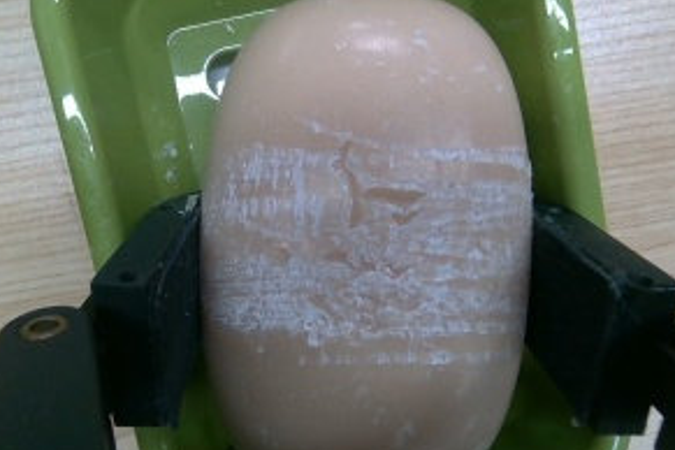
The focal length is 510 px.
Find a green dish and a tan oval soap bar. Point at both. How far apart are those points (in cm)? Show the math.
Green dish: at (147, 8), depth ≈ 10.5 cm
Tan oval soap bar: at (365, 237), depth ≈ 7.1 cm
Gap across the image ≈ 6.3 cm
Depth gap = 10.5 - 7.1 = 3.4 cm
Distance = sqrt(gap across the image^2 + depth gap^2) = sqrt(6.3^2 + 3.4^2) = 7.2 cm
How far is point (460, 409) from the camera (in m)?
0.076
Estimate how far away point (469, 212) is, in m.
0.073
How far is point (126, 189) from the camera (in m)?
0.093
